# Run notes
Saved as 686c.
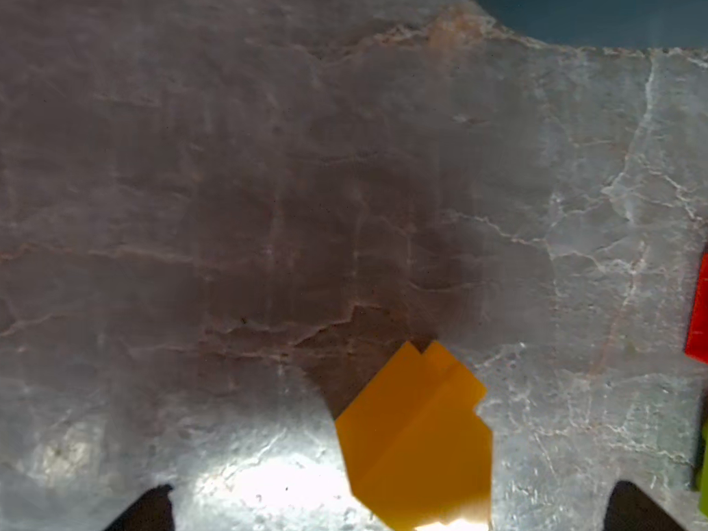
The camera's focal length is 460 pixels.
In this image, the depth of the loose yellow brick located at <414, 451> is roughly 9.7 centimetres.
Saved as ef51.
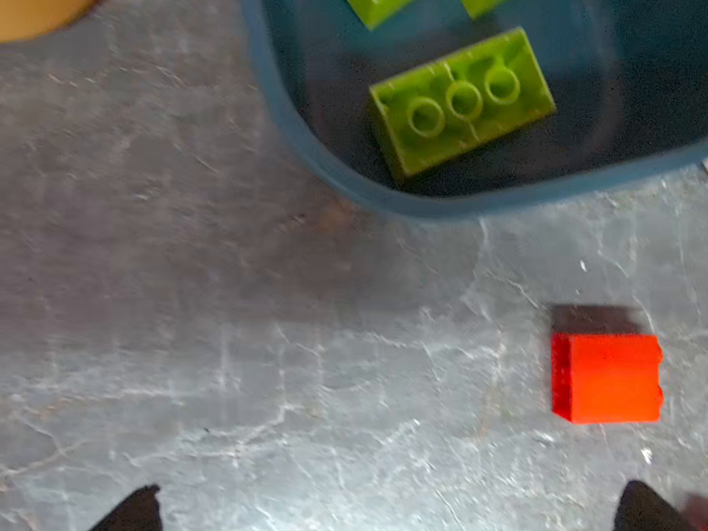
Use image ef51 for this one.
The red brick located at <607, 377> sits 18.2 centimetres from the camera.
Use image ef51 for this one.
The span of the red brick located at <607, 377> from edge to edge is 4.2 centimetres.
